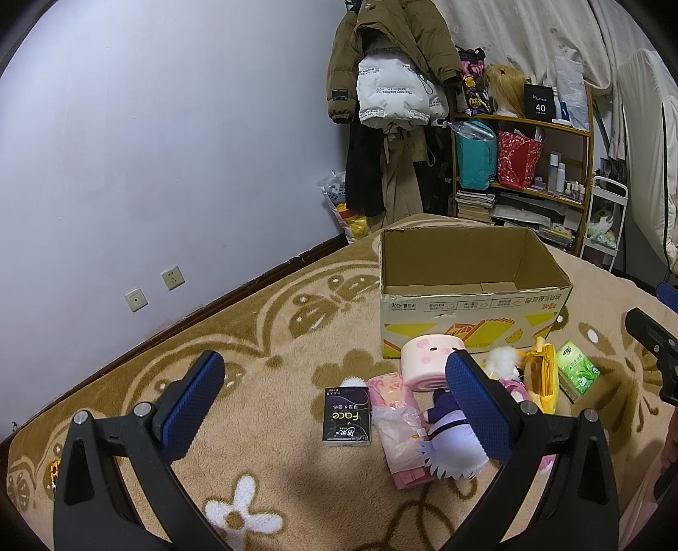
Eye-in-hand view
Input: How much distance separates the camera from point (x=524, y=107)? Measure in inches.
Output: Point (x=524, y=107) appears at a camera distance of 29 inches.
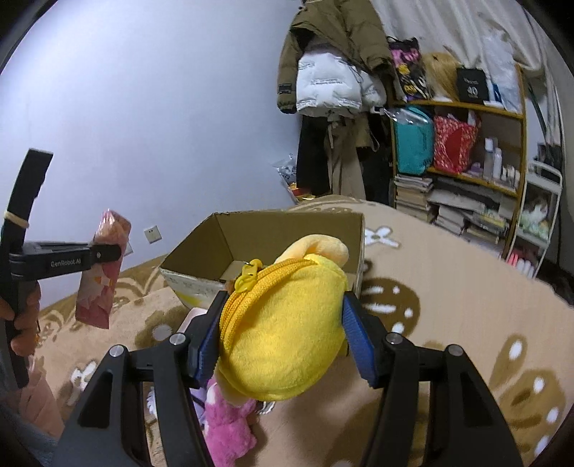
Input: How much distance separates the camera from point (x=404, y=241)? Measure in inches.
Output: Point (x=404, y=241) appears at a camera distance of 16 inches.
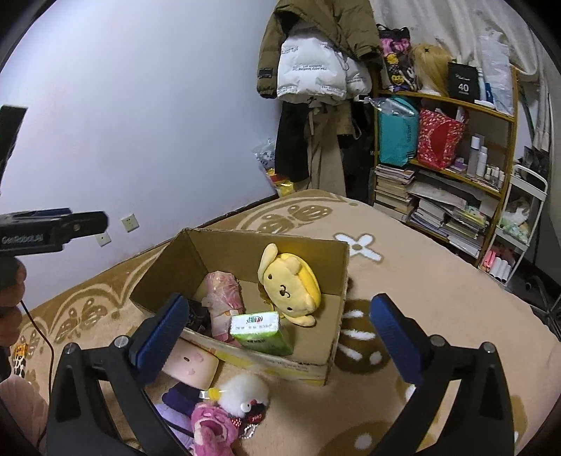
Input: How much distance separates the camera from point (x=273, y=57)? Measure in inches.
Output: Point (x=273, y=57) appears at a camera distance of 30 inches.
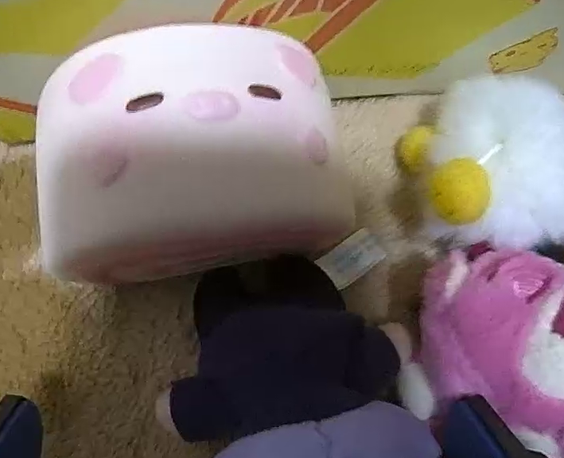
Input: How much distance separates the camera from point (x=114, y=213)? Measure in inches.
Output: Point (x=114, y=213) appears at a camera distance of 4 inches.
